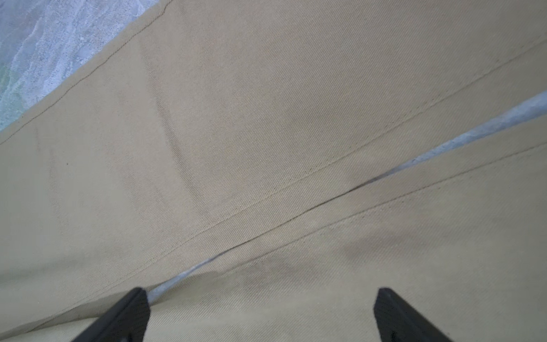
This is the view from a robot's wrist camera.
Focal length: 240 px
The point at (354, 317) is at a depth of 17.2 cm.
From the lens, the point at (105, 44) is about 24.5 cm away.
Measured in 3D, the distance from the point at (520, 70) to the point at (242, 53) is 19.0 cm.
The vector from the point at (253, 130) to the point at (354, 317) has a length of 15.0 cm.
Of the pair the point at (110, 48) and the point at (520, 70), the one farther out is the point at (110, 48).
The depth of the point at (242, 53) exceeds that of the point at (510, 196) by 4.9 cm.
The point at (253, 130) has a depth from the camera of 19.5 cm.
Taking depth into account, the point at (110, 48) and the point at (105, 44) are 1.4 cm apart.
